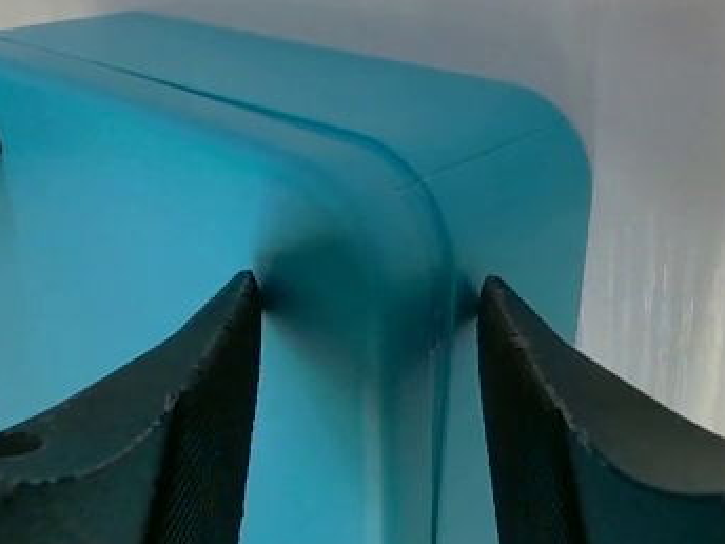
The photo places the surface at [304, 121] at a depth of 15 centimeters.
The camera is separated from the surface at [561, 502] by 8 centimeters.
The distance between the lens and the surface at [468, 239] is 14 centimeters.
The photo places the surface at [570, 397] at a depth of 9 centimeters.
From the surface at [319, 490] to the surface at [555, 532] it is 7 centimeters.
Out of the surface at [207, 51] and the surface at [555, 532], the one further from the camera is the surface at [207, 51].
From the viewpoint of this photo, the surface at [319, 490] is 15 centimeters away.
